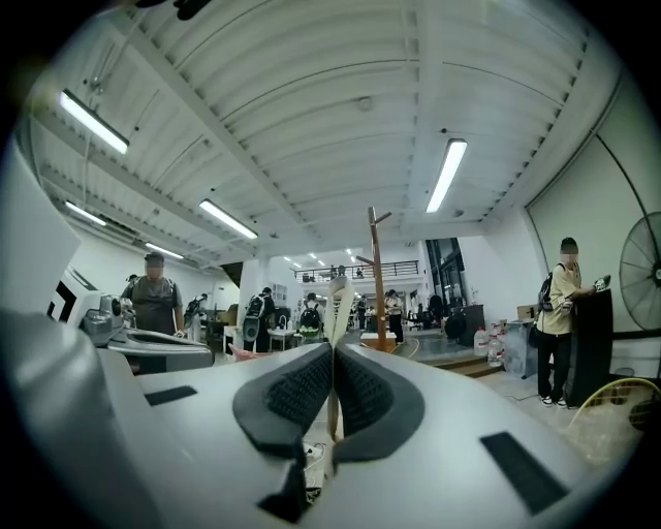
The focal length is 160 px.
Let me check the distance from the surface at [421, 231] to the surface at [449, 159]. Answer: 2.34 metres
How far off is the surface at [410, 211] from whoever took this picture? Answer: 2.83 metres
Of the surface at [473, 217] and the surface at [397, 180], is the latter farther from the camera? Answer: no
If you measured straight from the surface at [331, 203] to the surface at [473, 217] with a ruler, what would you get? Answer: 3.40 metres
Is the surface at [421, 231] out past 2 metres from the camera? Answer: yes
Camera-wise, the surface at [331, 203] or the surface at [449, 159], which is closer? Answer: the surface at [449, 159]
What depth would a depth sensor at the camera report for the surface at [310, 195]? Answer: 2.52 metres
